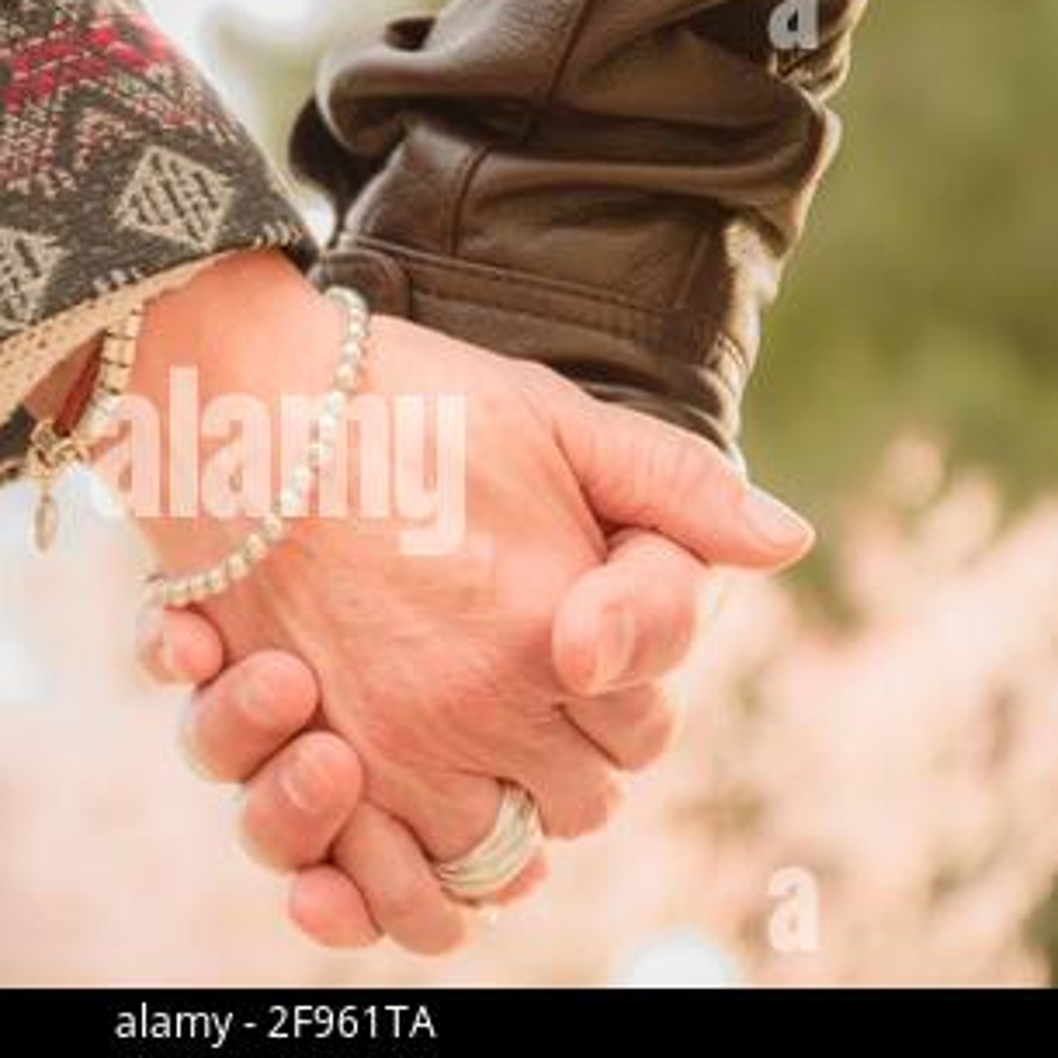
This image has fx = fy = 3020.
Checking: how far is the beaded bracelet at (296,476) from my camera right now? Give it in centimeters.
50.8 cm.
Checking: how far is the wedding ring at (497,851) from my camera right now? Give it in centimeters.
55.5 cm.
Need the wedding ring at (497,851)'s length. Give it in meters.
0.022 m.
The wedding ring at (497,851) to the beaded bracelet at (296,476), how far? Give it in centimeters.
9.1 cm.
